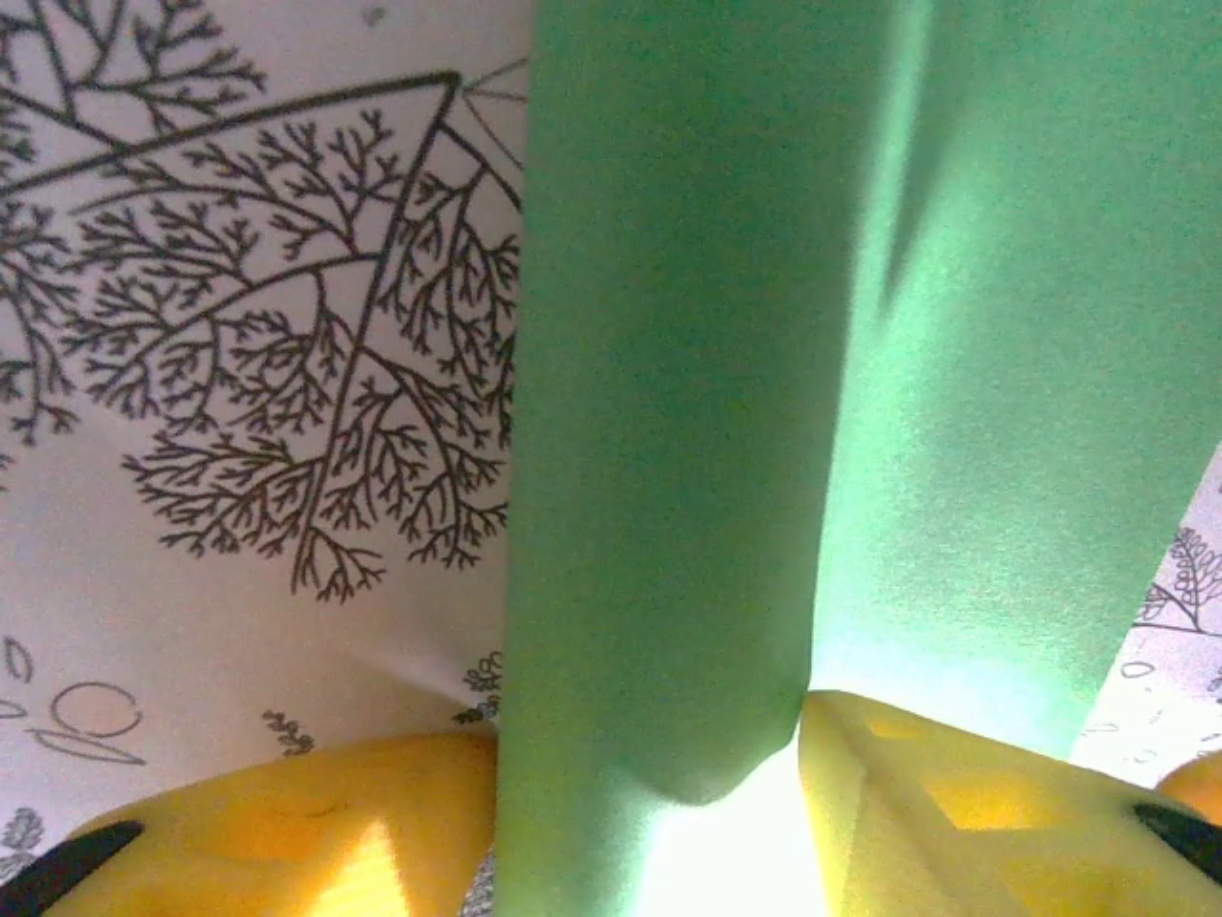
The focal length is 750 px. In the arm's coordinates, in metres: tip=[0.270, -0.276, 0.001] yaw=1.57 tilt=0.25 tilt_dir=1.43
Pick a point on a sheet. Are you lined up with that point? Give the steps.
Sheet: at (669, 381)
Where the gripper would land: (631, 732)
Gap right in the picture ~ 0.003 m
Gap up in the picture ~ 0.049 m
Picture right, in the arm's axes = (cos(yaw), sin(yaw)) = (cos(1.57), sin(1.57)) = (0.001, 1.000)
Picture up, in the arm's axes = (-sin(yaw), cos(yaw)) = (-1.000, 0.001)
Move = gap right * picture right + gap up * picture up = 0.003 * (0.001, 1.000) + 0.049 * (-1.000, 0.001) = (-0.049, 0.003) m
New position = tip + move = (0.270, -0.276) + (-0.049, 0.003) = (0.221, -0.273) m
Distance to move = sqrt((-0.049)**2 + 0.003**2) = 0.049 m
Lined up (within 0.02 m)? 0.049 >= 0.02, so no
